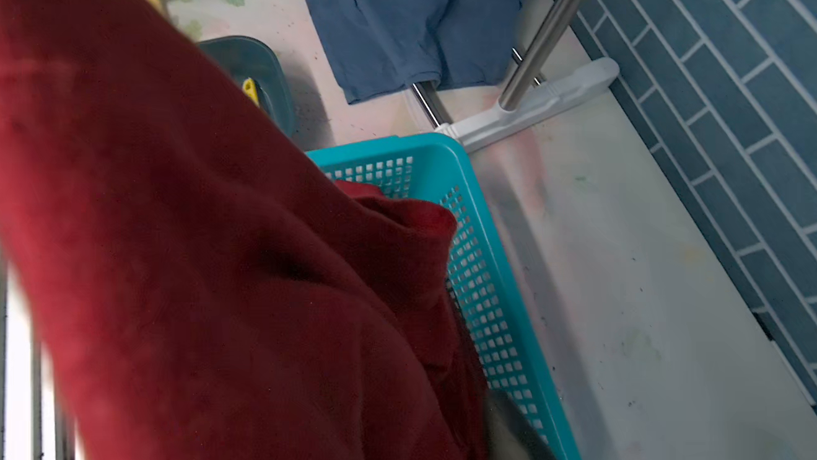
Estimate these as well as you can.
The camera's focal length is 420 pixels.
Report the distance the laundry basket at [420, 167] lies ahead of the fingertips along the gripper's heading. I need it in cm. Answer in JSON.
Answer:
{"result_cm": 33.2}
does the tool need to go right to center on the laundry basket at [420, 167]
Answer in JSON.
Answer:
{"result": true}
